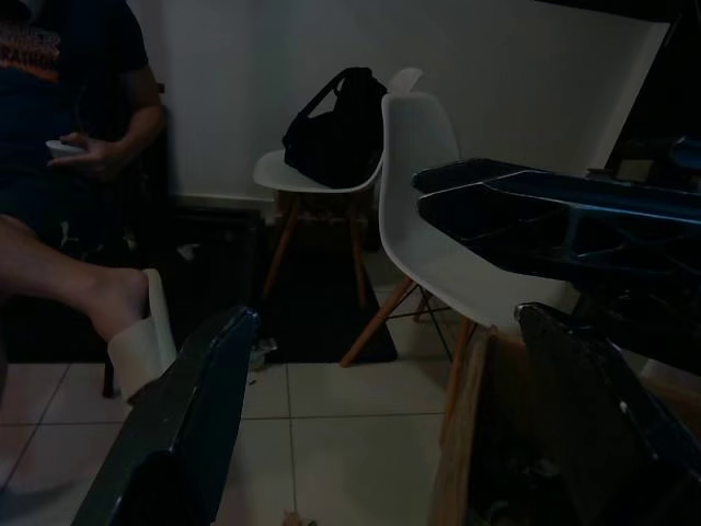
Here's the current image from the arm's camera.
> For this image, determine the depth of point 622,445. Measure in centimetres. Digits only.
7.0
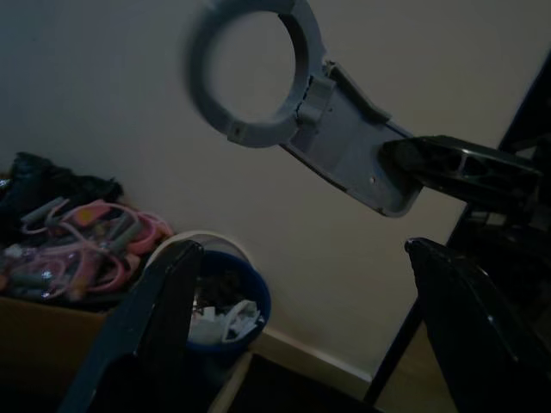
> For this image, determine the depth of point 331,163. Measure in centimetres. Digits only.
21.4
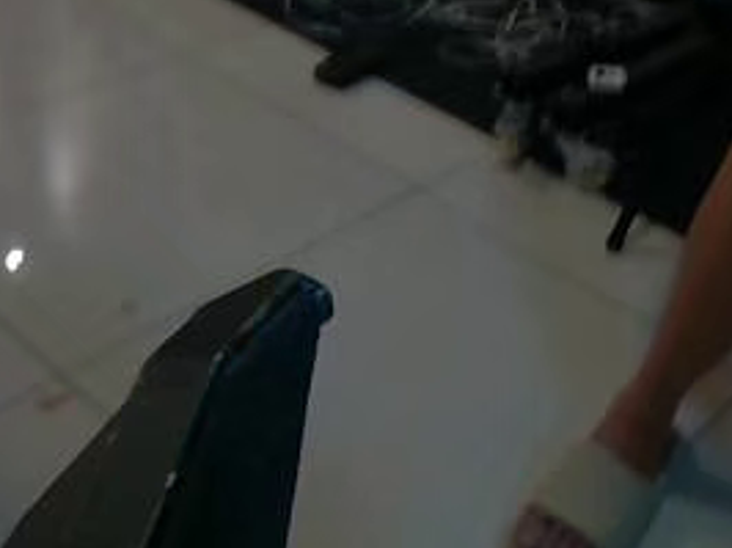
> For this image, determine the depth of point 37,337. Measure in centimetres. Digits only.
129.6
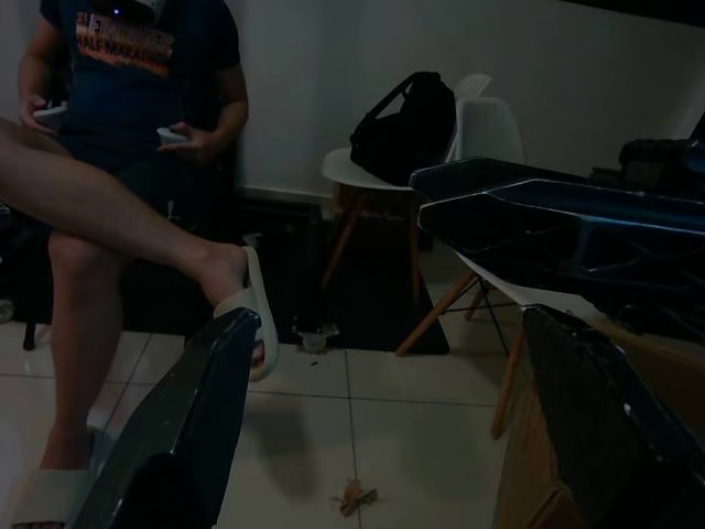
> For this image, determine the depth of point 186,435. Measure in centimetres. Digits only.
6.9
